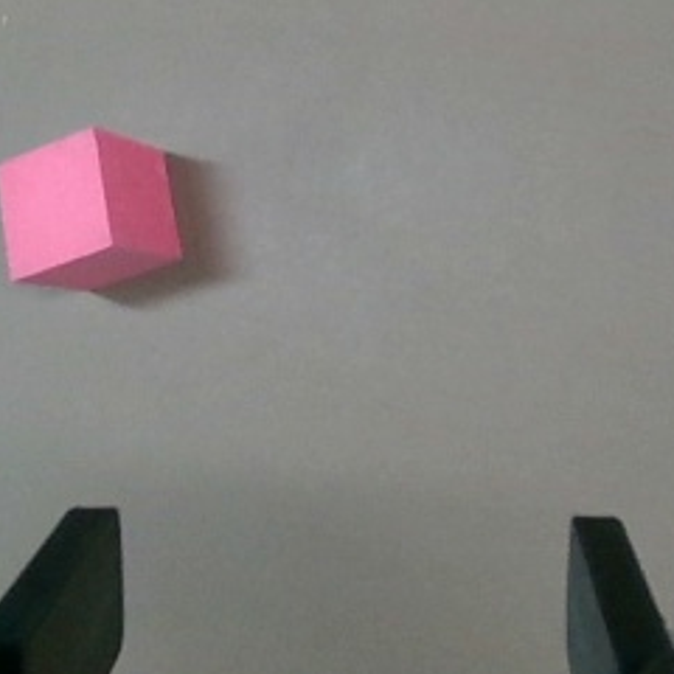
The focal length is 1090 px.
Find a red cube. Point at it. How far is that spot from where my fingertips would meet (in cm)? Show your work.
Where the fingertips would meet: pixel (342, 600), depth: about 16.4 cm
Red cube: pixel (91, 209), depth: about 49.9 cm
Ahead = object depth - fingertip depth = 49.9 - 16.4 = 33.5 cm
Right of the fingertips: about -13.6 cm
Down from the fingertips: about -5.3 cm
Distance = sqrt(ahead^2 + right^2 + down^2) = sqrt(33.5^2 + (-13.6)^2 + (-5.3)^2) = 36.5 cm
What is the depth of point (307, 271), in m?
0.520
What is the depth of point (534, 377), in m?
0.472
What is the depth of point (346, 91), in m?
0.529
